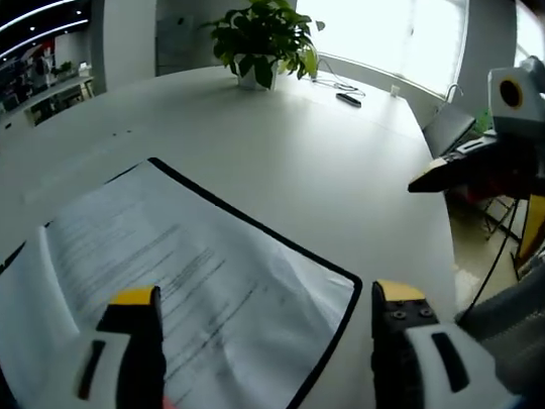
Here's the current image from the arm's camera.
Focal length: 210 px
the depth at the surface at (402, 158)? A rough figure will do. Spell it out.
Forty centimetres.
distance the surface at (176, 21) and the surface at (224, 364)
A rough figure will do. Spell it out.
Three hundred forty-nine centimetres.
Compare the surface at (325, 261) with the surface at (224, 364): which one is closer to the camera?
The surface at (224, 364).
